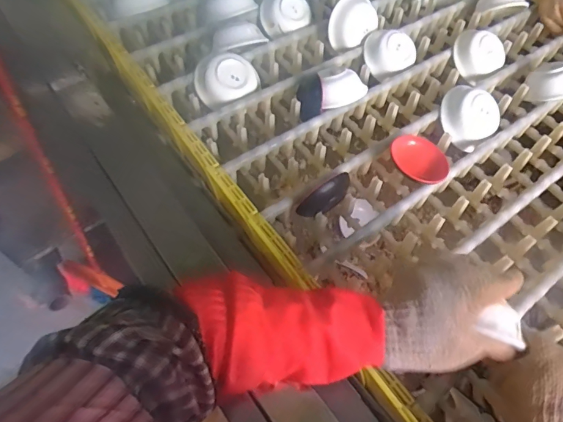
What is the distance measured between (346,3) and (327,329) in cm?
65.1

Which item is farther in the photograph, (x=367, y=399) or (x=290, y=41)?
(x=290, y=41)

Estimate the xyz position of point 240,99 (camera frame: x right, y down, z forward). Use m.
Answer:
(-0.068, -0.190, 0.710)

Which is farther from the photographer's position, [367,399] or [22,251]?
[22,251]

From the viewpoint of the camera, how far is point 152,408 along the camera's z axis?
27.9cm

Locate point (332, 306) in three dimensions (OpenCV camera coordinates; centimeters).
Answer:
(4.8, 8.8, 37.7)

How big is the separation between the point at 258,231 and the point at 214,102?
32.0cm

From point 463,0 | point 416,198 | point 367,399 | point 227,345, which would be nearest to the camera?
point 227,345

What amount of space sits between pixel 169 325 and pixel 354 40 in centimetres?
67.7

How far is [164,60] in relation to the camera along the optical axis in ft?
2.625

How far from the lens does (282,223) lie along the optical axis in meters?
0.800

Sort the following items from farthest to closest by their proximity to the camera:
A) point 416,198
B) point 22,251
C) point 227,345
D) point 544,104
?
point 22,251
point 544,104
point 416,198
point 227,345

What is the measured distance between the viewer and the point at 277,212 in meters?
0.583

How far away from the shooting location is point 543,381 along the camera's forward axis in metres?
0.370

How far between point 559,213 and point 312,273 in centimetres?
41.1

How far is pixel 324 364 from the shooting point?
376 millimetres

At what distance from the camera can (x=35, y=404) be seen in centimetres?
22.5

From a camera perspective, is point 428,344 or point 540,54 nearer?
point 428,344

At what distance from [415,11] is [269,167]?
19.45 inches

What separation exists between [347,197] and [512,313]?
26.7cm

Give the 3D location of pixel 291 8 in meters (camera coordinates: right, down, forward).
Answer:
(0.021, -0.406, 0.828)

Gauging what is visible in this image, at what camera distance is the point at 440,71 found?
80.6 cm

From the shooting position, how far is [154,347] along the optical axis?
0.999ft
